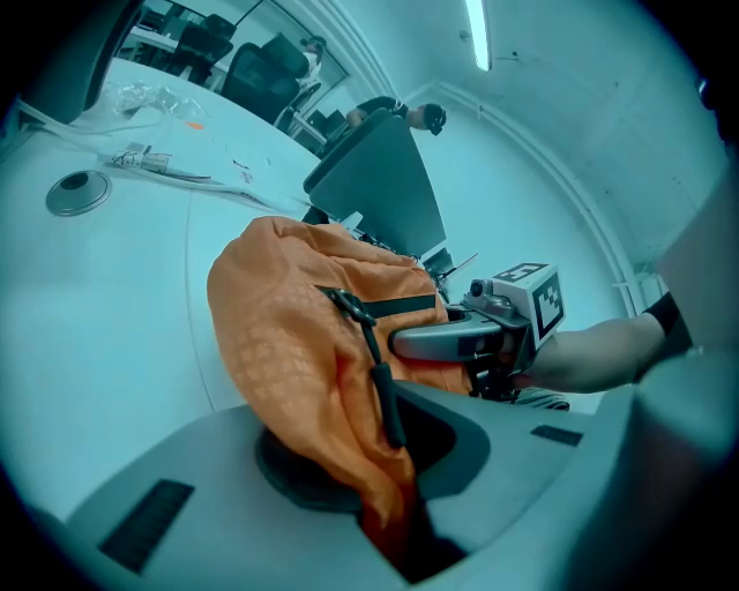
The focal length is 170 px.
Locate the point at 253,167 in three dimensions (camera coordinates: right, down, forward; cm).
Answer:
(-20.2, -22.3, 23.1)

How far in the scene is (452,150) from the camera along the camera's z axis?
6.035 ft

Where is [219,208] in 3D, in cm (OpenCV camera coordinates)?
(-17.4, -10.2, 15.4)

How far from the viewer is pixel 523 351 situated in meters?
0.133

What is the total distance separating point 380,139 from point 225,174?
257 millimetres

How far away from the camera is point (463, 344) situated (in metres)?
0.146

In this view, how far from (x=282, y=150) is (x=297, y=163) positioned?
6.4cm

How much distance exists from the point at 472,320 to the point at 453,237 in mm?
2146

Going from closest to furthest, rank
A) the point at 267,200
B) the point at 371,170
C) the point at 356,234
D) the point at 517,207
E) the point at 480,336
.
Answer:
the point at 480,336 < the point at 267,200 < the point at 371,170 < the point at 356,234 < the point at 517,207

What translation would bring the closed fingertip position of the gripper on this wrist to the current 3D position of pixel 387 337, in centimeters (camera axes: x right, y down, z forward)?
(0.9, -1.5, 4.3)

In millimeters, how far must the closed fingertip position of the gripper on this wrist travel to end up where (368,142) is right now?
352

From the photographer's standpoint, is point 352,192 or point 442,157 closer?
point 352,192

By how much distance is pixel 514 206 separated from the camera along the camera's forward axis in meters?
1.611

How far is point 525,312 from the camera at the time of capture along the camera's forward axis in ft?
0.437

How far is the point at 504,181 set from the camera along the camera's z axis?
1.624 m

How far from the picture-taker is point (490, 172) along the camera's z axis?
1679 millimetres

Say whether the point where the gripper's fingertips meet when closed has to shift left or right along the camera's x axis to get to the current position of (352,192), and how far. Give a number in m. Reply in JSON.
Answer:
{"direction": "left", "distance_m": 0.043}

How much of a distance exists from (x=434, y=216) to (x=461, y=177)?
1.995 meters

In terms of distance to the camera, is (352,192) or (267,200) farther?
(352,192)

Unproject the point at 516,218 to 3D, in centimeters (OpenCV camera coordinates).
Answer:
(176.4, -91.6, 161.7)

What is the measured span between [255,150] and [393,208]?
36.8 cm

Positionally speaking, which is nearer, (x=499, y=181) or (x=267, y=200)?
(x=267, y=200)

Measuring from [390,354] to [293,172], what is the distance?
50.3 centimetres

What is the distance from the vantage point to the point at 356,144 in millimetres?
252

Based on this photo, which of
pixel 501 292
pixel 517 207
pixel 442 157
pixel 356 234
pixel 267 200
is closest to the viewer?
pixel 501 292

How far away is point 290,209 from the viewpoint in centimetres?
28.0
